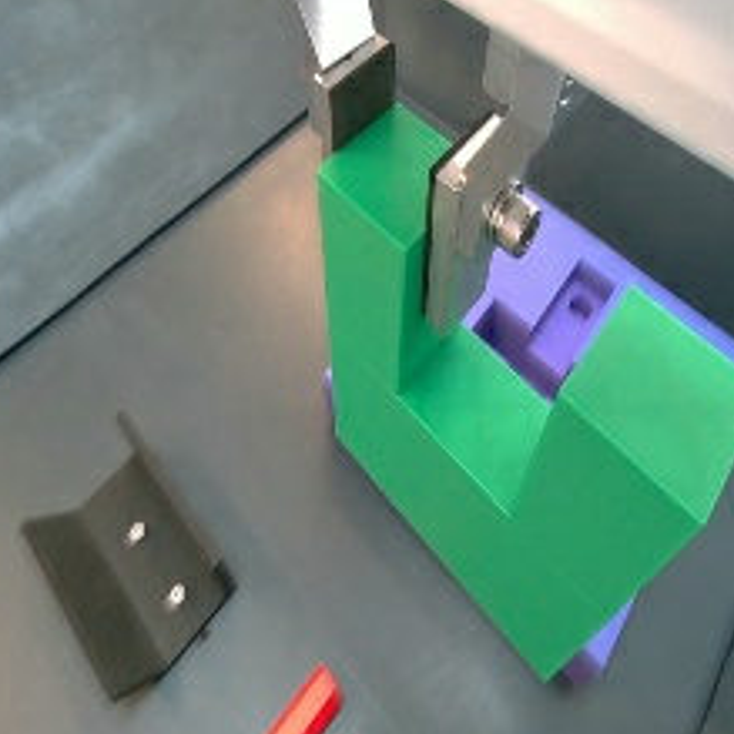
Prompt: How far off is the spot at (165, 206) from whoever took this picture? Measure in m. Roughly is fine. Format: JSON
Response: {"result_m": 0.52}

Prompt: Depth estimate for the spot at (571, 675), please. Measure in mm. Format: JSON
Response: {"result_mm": 334}

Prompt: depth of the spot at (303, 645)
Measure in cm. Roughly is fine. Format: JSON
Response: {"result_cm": 36}

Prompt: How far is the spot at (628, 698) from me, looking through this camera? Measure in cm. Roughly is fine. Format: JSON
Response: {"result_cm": 34}

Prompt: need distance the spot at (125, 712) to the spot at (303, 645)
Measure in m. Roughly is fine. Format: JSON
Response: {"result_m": 0.12}

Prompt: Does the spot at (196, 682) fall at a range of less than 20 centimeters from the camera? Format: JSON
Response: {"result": false}

